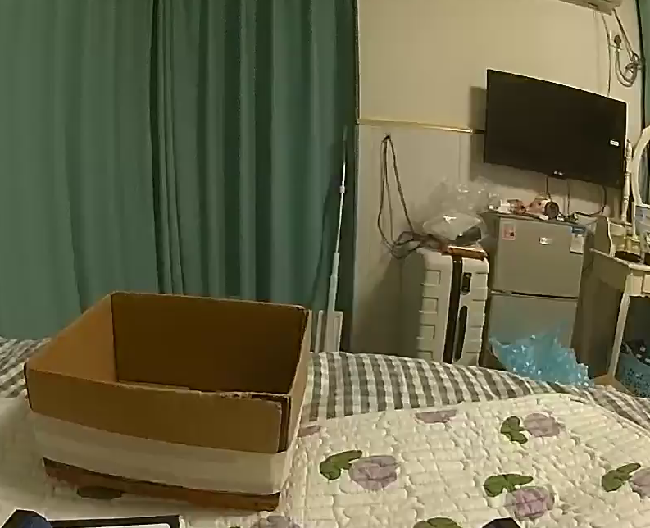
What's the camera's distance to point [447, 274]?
1.84 m.
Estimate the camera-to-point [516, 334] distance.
1.89 m.
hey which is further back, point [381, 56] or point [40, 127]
Point [381, 56].
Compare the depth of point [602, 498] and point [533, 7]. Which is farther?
Point [533, 7].
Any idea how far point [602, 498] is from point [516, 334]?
1.63 m.
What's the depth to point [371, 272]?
2.28 m.
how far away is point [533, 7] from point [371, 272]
1.54 m.
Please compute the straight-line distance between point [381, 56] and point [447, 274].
1.03 m.
